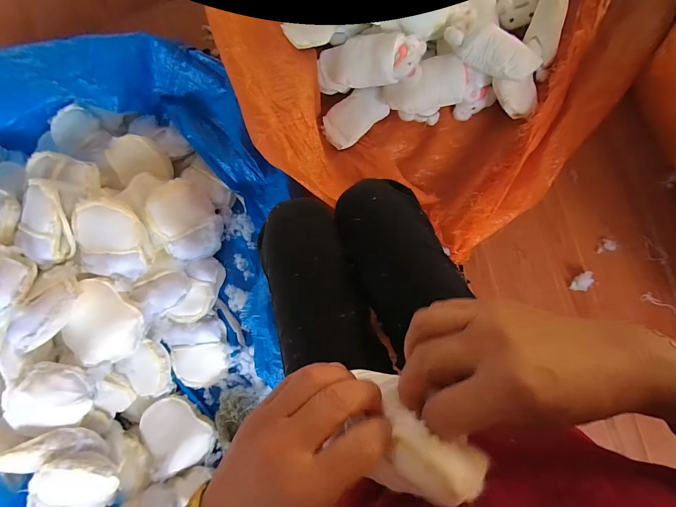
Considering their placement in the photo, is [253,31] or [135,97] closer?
[253,31]

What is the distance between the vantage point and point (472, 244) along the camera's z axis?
634mm

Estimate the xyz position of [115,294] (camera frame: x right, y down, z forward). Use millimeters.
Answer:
(-469, 86, 652)

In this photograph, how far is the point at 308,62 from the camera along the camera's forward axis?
2.221 ft

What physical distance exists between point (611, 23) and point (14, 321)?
1403 mm

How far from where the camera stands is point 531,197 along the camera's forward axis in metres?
0.676

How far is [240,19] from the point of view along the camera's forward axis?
637 mm

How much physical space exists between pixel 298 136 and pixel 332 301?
0.386 metres

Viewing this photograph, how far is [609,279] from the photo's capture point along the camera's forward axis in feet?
2.379

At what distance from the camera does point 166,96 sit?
2.416 feet

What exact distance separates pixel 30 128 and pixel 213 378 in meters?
0.843

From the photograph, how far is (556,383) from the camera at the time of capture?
15.1 cm

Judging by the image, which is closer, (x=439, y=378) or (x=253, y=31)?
(x=439, y=378)

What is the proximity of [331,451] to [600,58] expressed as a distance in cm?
98.3

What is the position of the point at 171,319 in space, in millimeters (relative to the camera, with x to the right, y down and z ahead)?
(-402, 161, 748)

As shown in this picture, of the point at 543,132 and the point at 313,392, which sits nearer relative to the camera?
the point at 313,392

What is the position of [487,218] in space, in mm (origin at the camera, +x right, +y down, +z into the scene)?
(313, -73, 650)

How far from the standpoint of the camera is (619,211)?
2.360ft

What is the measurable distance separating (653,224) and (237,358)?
1019 millimetres

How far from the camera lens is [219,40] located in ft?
2.028

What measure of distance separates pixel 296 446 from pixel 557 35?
3.040ft

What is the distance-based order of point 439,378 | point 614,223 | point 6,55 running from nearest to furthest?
point 439,378 → point 6,55 → point 614,223

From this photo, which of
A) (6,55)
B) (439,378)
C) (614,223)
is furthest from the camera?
(614,223)
